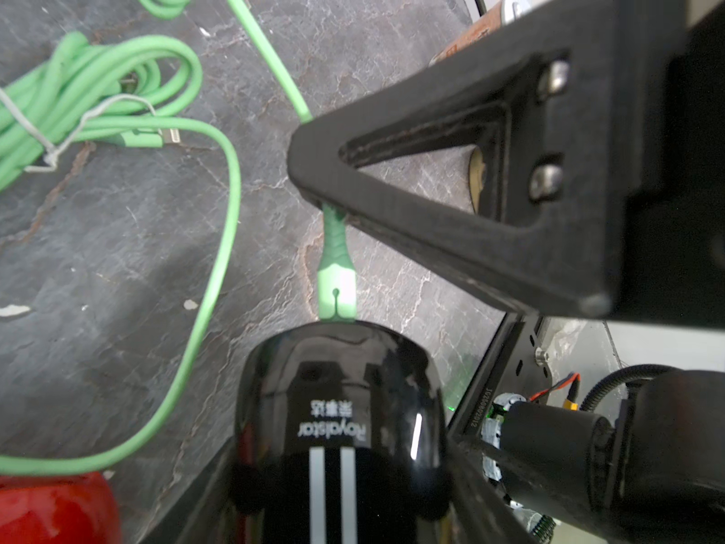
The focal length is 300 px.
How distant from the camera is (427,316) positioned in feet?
0.704

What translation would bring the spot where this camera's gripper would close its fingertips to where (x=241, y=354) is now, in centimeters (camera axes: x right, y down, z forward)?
(-4.6, -1.8, 3.4)

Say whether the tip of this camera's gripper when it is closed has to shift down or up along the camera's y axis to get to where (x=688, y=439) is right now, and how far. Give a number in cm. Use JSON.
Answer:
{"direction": "down", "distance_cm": 2.0}

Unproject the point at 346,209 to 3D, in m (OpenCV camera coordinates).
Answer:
(-0.004, -0.015, 0.080)

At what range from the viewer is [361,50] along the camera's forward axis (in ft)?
0.674

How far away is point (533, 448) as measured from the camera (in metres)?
0.199

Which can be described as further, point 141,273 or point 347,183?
point 141,273

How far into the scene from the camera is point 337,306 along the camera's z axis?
87 millimetres

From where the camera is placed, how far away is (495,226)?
0.225ft

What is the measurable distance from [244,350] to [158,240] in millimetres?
54

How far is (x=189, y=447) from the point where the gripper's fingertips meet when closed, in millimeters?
63

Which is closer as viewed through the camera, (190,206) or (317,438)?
(317,438)

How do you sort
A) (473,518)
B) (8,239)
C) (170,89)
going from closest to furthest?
1. (473,518)
2. (8,239)
3. (170,89)

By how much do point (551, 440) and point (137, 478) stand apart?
0.218 m

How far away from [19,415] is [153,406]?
0.035 m

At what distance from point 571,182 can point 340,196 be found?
1.97 inches

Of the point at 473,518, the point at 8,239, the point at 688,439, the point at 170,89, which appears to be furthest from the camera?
the point at 688,439

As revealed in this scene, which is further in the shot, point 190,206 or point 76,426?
point 190,206

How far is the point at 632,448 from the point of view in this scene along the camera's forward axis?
16.9cm

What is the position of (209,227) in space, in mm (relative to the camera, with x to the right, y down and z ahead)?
(-66, -18, 127)

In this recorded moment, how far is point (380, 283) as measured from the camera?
189mm

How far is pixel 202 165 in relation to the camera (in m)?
0.128

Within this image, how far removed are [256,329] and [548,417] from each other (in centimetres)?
19.4

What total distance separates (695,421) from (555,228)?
0.166 m

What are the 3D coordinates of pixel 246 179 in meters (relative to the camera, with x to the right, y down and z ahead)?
(-0.056, -0.041, 0.141)

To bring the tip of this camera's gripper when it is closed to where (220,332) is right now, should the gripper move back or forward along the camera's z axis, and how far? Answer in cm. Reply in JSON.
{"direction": "forward", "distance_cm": 3.0}

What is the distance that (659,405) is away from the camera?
17.3cm
